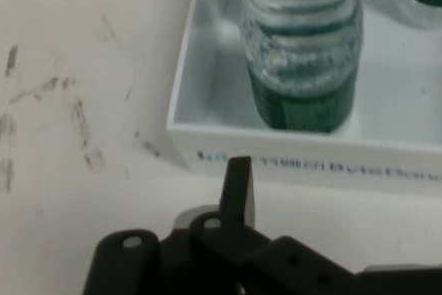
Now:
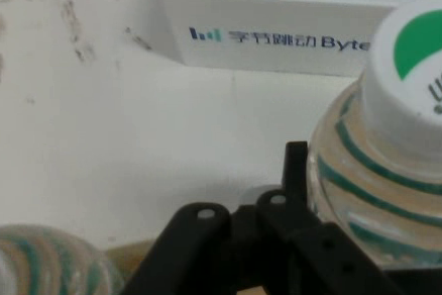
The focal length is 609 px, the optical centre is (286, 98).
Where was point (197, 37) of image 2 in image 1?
[204, 158]
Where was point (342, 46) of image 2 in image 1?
[352, 171]
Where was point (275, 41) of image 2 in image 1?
[284, 165]
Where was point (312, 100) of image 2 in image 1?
[320, 213]
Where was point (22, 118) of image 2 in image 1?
[32, 230]
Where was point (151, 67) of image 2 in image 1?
[160, 174]
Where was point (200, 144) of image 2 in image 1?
hidden
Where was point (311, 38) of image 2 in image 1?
[319, 165]
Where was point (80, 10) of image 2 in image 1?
[89, 112]
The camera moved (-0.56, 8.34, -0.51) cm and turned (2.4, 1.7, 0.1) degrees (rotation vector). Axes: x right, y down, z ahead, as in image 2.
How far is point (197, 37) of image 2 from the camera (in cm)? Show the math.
Match in image 1: (204, 158)
Lens distortion: small
With the camera's turn undone = (204, 158) rotated by (-2.4, -1.7, -0.1) degrees = (185, 184)
Shift in y = 184 - 37 = 147 px
Pixels from centre = 184 - 98 = 86 px
Depth = (focal length · move down - pixels from centre · move ahead) / shift = (609 · 8.34 - 86 · (-0.51)) / 147 = (5079.06 - (-43.86)) / 147 = 5122.92 / 147 = 34.8 cm
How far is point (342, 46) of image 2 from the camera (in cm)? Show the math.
Match in image 1: (352, 171)
Lens distortion: small
With the camera's turn undone = (352, 171) rotated by (-2.4, -1.7, -0.1) degrees = (334, 197)
Shift in y = 197 - 46 = 151 px
Pixels from centre = 197 - 98 = 99 px
Depth = (focal length · move down - pixels from centre · move ahead) / shift = (609 · 8.34 - 99 · (-0.51)) / 151 = (5079.06 - (-50.49)) / 151 = 5129.55 / 151 = 34.0 cm
